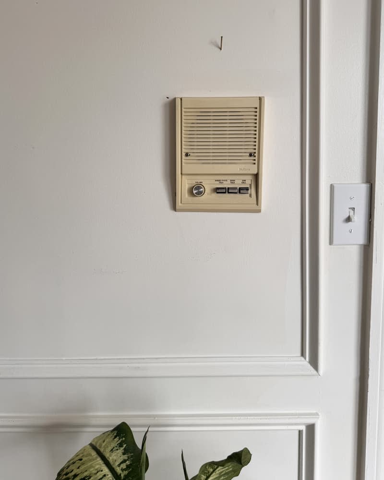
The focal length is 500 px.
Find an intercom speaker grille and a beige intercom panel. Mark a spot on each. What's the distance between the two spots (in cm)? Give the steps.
Intercom speaker grille: at (220, 135), depth: about 92.9 cm
Beige intercom panel: at (219, 154), depth: about 93.0 cm
Difference in the image plane: about 3.6 cm
Depth difference = 93.0 - 92.9 = 0.1 cm
Total distance = sqrt(difference in the image plane^2 + depth difference^2) = sqrt(3.6^2 + 0.1^2) = 3.6 cm
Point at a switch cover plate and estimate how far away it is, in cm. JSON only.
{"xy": [346, 212], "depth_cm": 94.1}
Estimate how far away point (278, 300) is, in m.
0.970
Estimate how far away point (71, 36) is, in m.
0.922
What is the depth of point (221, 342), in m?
0.977
